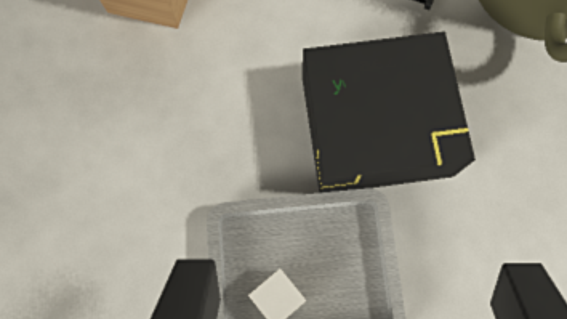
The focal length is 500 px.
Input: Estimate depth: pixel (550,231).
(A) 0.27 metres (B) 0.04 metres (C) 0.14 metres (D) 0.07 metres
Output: (A)
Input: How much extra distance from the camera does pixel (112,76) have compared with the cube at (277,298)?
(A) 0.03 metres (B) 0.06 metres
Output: (B)
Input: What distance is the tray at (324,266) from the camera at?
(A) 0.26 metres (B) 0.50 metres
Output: (A)
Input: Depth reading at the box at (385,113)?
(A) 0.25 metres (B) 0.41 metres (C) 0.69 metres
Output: (A)
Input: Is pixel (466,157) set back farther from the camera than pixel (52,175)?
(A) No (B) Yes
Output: (A)
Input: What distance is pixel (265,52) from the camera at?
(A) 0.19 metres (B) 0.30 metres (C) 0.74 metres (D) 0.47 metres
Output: (B)
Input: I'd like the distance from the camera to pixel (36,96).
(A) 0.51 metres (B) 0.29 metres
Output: (B)
